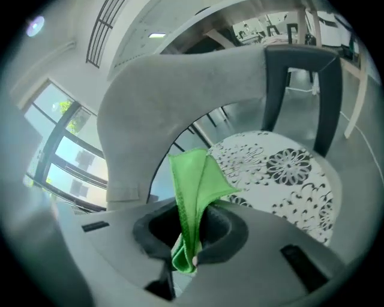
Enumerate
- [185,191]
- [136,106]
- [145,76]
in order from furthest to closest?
[136,106], [145,76], [185,191]

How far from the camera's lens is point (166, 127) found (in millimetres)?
274

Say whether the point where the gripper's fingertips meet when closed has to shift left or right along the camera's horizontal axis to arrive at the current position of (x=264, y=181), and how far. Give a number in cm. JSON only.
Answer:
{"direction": "right", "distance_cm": 15.9}

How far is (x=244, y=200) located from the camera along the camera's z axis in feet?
0.539

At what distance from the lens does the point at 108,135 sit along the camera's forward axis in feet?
0.687

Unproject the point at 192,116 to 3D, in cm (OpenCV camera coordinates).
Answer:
(0.1, -10.6, 26.0)

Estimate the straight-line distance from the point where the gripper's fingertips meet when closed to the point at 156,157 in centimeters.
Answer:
22.1

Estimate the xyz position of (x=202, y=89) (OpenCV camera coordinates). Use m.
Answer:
(0.023, -0.147, 0.188)

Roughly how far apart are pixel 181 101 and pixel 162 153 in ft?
0.579

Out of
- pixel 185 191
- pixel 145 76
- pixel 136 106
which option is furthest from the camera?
pixel 136 106

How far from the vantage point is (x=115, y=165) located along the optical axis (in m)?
0.232

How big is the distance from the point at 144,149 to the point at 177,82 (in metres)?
0.217

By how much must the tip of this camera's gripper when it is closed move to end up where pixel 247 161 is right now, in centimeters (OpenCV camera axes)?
(14.0, -3.0, 9.2)

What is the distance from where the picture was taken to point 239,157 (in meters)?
0.213

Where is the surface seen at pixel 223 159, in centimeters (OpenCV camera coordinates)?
(8.6, 2.0, 24.4)

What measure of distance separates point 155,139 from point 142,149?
55 mm

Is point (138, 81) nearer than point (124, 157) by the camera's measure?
Yes

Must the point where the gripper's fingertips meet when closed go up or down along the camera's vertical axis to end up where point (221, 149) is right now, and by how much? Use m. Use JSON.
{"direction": "up", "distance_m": 0.062}

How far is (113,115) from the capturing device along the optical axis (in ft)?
0.670

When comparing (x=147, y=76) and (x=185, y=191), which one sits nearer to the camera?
(x=185, y=191)

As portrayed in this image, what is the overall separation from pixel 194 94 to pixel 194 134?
97.0 cm

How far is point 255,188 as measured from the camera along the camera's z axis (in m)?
0.161

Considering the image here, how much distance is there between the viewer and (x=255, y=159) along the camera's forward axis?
0.186 meters

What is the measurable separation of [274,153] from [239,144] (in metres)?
0.089

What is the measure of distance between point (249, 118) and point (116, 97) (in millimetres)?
983

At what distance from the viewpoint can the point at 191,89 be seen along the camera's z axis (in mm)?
192

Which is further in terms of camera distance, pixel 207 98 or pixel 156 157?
pixel 156 157
